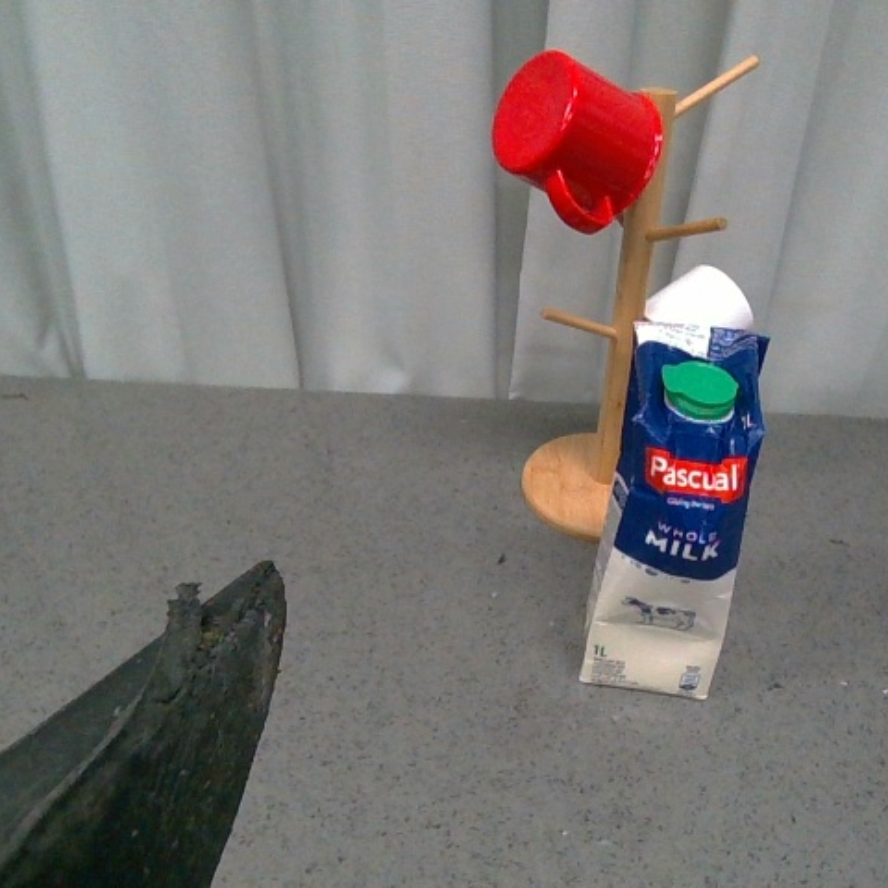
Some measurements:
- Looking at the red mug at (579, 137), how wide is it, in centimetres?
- 9.2 cm wide.
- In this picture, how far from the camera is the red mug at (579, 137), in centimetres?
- It's roughly 37.6 cm from the lens.
